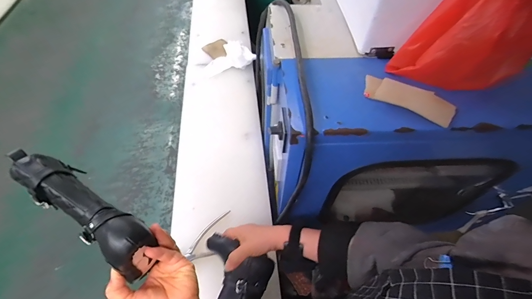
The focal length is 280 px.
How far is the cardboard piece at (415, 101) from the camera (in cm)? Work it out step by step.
Opposite edges: (365, 81), (454, 116)
Actual size ≈ 16.1 cm
Size in pixels = √((454 − 365)² + (116 − 81)²) = 96 px
Depth = focal length × actual size ÷ size in pixels = 280 × 16.1 ÷ 96 = 47.0 cm
